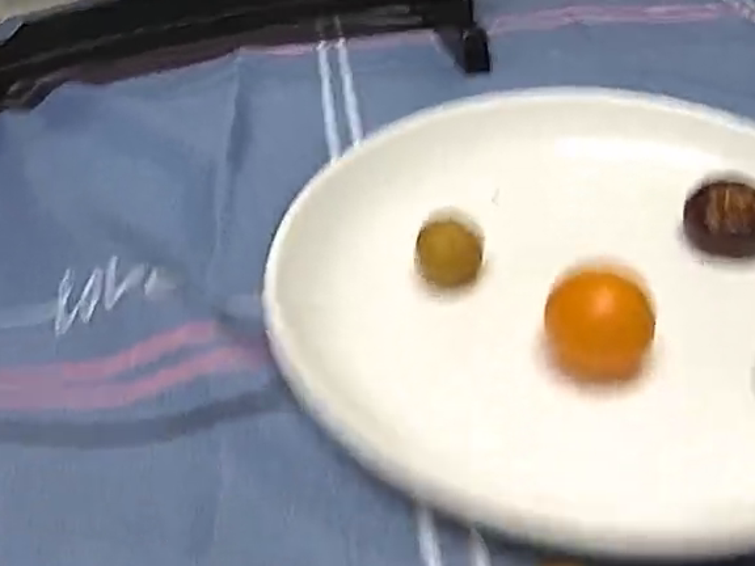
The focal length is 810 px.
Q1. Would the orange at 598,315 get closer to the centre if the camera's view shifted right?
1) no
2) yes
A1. 2

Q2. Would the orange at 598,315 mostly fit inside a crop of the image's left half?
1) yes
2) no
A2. 2

